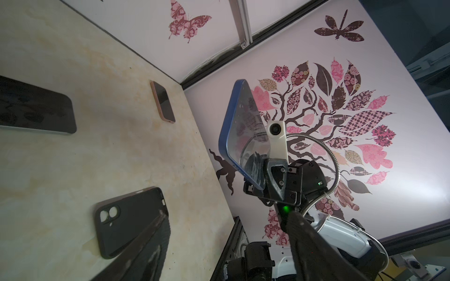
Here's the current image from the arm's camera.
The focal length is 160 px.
Turning the picture 90 degrees clockwise into portrait, which half would hold the black phone case at (131, 221), the bottom or top?
1. top
2. bottom
1.
Suppose someone pokes the black phone case at (131, 221) so it slides left in the picture; does it go away from the centre or toward the centre of the frame?
1. away from the centre
2. toward the centre
1.
